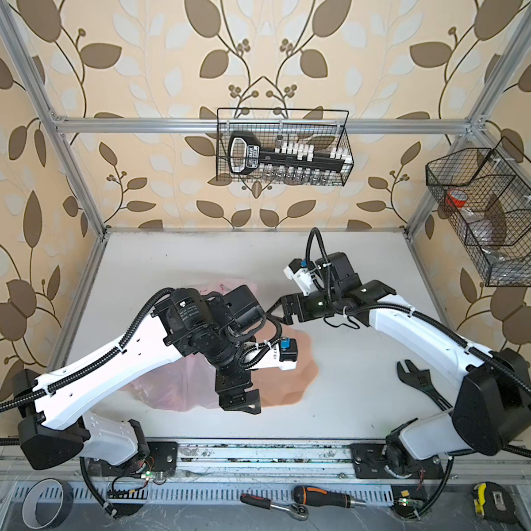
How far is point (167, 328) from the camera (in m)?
0.427
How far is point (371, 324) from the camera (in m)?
0.590
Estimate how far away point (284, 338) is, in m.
0.527
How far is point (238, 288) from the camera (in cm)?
50.3
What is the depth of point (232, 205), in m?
1.181
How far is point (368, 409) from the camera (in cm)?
91.5
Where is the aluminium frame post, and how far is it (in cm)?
(100, 224), 123.9 cm
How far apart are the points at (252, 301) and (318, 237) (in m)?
0.252
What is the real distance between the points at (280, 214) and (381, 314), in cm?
70.4
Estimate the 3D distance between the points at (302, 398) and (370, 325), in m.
0.301
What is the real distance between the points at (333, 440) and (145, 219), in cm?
94.6
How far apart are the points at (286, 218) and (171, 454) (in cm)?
84.1
